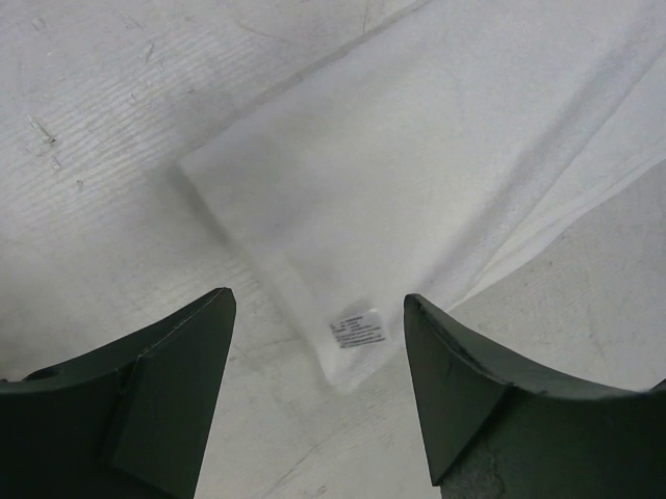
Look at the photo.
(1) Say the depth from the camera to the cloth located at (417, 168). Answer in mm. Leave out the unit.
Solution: 241
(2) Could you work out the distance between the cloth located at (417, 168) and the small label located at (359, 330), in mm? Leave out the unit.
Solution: 106
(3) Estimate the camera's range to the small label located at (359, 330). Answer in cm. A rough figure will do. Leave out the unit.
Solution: 26
